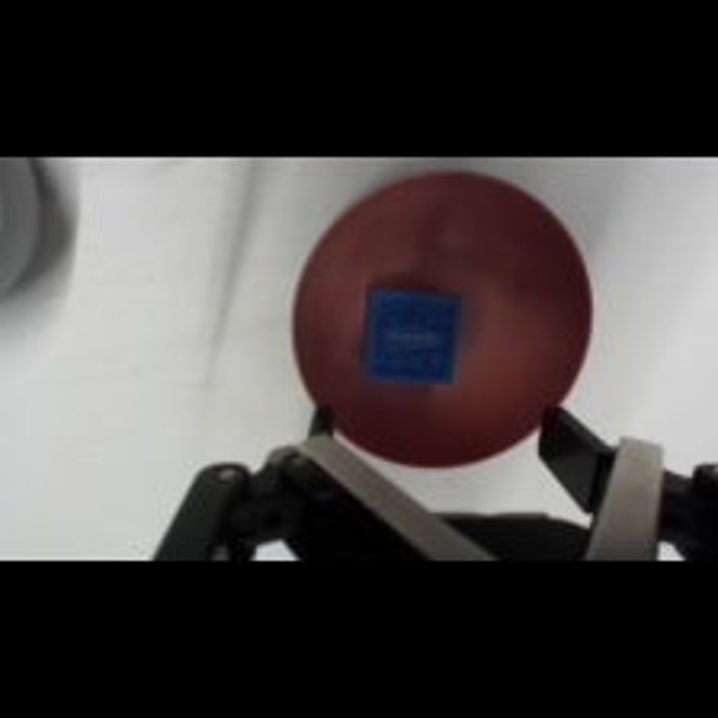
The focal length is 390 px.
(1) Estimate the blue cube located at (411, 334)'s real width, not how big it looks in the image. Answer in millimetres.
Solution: 57 mm
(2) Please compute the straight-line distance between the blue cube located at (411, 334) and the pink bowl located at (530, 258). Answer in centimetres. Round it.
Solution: 9 cm
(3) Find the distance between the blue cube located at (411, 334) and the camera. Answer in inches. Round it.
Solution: 10 in
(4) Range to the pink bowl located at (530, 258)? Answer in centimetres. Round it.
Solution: 24 cm
